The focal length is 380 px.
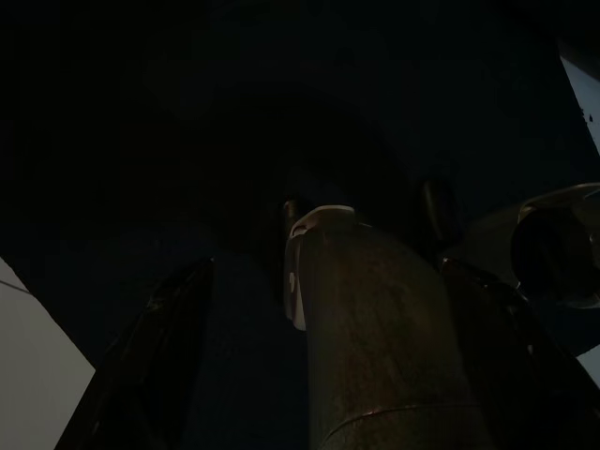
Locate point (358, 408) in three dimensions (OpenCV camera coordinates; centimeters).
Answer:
(1.7, 5.3, 10.9)

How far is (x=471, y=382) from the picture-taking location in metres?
0.097

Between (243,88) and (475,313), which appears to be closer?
(475,313)

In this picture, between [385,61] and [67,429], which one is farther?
[385,61]

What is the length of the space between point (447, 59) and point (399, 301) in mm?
623

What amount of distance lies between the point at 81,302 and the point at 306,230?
0.450 meters

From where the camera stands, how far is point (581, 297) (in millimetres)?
288

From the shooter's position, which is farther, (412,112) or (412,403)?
(412,112)

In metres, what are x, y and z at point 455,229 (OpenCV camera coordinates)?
(0.247, 0.006, 0.596)

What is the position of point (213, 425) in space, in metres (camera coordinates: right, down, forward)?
(-0.145, 0.333, 0.622)

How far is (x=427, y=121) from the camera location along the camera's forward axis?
2.109 ft

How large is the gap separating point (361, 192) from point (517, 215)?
0.297 m

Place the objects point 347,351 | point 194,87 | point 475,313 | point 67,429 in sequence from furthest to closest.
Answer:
point 194,87, point 347,351, point 475,313, point 67,429

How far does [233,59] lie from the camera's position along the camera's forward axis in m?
0.579

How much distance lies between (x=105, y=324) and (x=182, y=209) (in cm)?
21.8

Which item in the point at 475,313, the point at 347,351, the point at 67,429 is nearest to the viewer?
the point at 67,429

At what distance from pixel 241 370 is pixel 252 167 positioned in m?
0.335

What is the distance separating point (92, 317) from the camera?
1.901 feet

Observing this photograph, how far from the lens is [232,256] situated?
23.72 inches

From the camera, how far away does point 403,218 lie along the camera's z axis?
655mm

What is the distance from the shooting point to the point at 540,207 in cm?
24.1

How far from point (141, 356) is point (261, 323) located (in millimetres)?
564

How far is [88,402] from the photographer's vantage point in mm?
64
